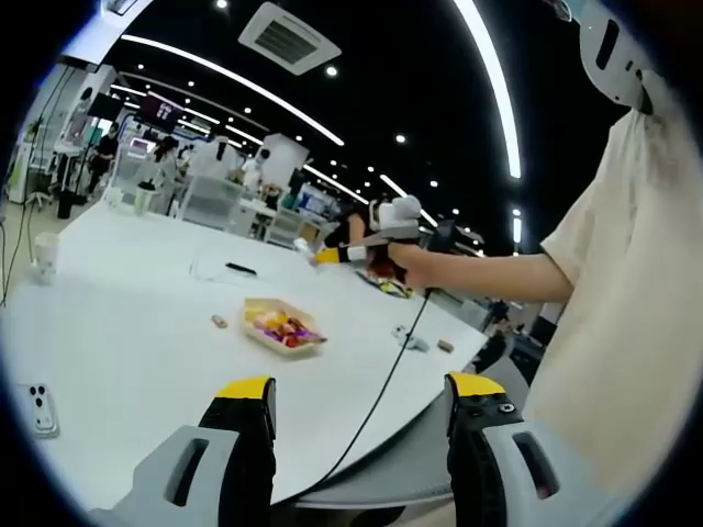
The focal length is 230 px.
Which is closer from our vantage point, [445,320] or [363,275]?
[445,320]

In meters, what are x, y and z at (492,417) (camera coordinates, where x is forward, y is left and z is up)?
(0.061, -0.050, -0.055)

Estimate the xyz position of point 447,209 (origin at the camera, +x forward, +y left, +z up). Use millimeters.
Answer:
(4906, -2088, 1351)

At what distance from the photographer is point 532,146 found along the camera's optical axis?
6.211ft

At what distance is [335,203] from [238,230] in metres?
2.59

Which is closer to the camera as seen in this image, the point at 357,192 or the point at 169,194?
the point at 169,194

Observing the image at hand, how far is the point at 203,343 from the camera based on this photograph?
343 mm

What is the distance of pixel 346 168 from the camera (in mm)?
4912

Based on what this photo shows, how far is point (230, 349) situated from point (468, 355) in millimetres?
1029

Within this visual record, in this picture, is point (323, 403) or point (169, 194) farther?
point (169, 194)

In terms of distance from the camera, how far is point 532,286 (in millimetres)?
269

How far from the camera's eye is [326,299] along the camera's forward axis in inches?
35.36

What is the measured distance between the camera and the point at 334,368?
485 mm

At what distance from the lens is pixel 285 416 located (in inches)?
11.49

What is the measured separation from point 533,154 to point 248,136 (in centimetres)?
603.5

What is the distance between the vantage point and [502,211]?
3.92 metres

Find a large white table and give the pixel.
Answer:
(143,329)

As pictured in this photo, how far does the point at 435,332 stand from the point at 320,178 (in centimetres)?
468.9
